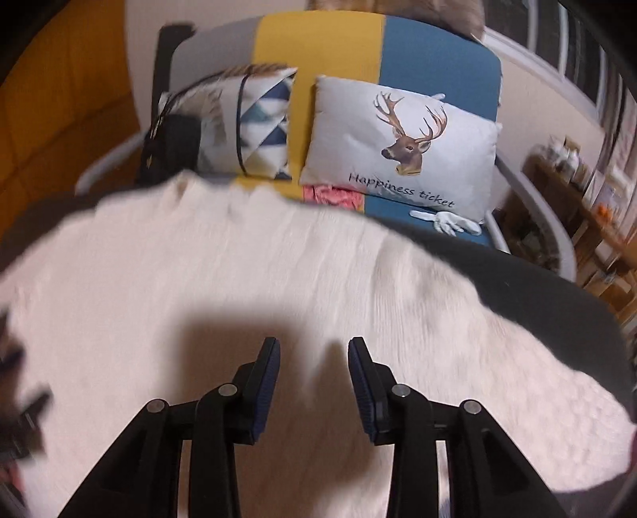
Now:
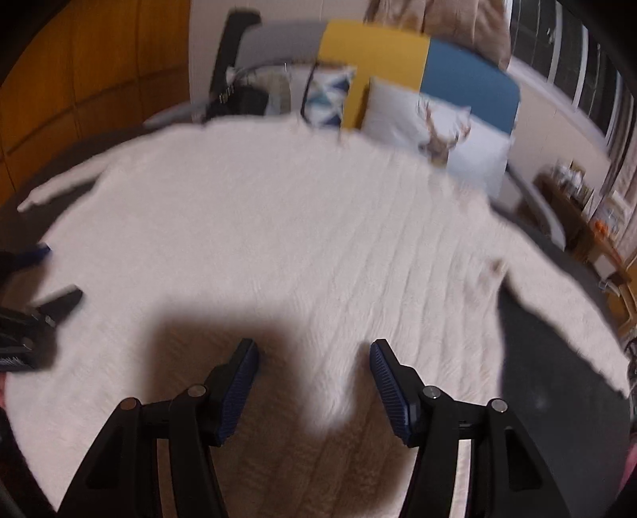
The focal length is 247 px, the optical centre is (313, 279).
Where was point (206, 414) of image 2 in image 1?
on the gripper
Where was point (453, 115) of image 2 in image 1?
[422, 107]
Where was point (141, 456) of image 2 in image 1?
on the gripper
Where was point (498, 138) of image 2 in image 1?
[482, 126]
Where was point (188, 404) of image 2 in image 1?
on the gripper
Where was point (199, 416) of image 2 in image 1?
on the gripper
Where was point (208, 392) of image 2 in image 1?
on the gripper
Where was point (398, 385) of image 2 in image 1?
on the gripper
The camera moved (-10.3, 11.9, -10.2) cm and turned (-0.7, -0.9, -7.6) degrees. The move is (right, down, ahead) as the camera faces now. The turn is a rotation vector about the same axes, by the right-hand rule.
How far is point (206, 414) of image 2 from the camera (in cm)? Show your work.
Match in image 1: it moves with the camera, so can't triangulate
Depth ≈ 6.7 cm
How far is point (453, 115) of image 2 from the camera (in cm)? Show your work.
Match in image 1: (422, 107)
Lens distortion: too large to triangulate
Depth ≈ 54.7 cm
